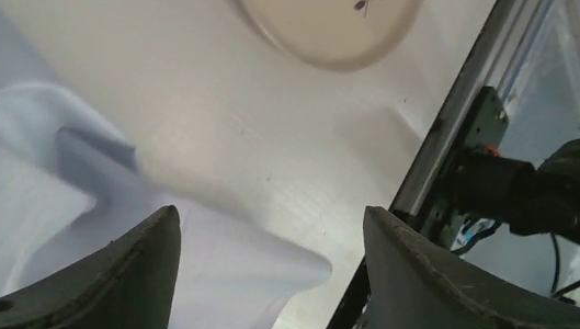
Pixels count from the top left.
Q1. Which is more close to camera, the point at (546, 185) or the point at (174, 16)?
A1. point at (174, 16)

Q2. distance from camera to the point at (78, 8)? Answer in centimeters. Digits only.
A2. 22.1

Q3. Which is farther from the spot the photo was taken from, the point at (118, 278) or the point at (256, 102)?
A3. point at (256, 102)

Q4. What's the straight distance from the point at (216, 254) over to the point at (322, 81)? Answer in centimeters. Digits only.
A4. 16.1

Q5. How far is the point at (322, 81) from me, looking through this camera? Answer in centimeters. Digits only.
A5. 34.2

